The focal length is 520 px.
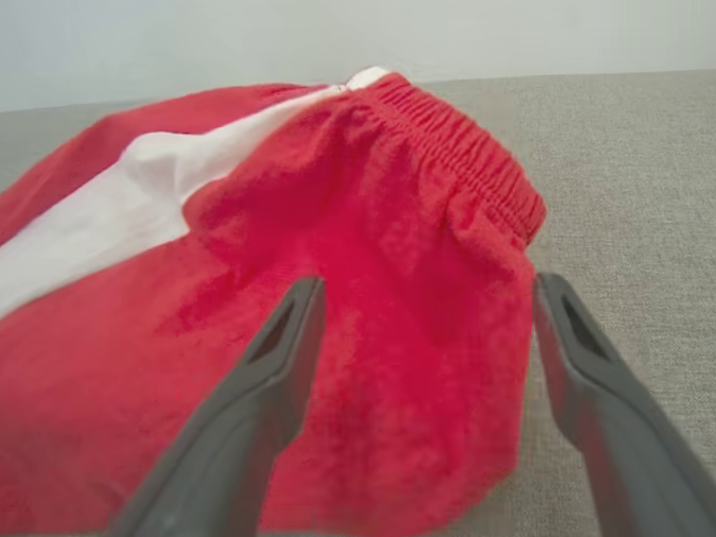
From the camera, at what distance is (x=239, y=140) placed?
17.6cm

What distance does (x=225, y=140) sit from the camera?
17.8 centimetres

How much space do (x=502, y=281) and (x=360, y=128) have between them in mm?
60

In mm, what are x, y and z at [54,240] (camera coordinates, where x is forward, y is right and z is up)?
(203, -106, 10)

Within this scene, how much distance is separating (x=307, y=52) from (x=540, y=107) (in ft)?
1.197

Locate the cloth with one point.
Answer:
[363,281]

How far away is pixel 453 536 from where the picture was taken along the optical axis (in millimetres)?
150

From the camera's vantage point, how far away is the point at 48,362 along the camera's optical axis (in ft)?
0.573

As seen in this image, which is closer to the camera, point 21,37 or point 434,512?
point 434,512

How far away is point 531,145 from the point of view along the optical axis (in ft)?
0.986

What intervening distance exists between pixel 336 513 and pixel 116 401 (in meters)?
0.072

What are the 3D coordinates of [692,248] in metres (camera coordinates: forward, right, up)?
(0.207, 0.147, 0.009)

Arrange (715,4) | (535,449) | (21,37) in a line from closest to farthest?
(535,449), (715,4), (21,37)

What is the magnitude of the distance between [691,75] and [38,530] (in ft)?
1.555

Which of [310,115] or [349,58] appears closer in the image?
[310,115]

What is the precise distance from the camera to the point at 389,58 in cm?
60.6

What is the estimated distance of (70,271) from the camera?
19.3 centimetres

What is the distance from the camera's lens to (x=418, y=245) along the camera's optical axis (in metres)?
0.147
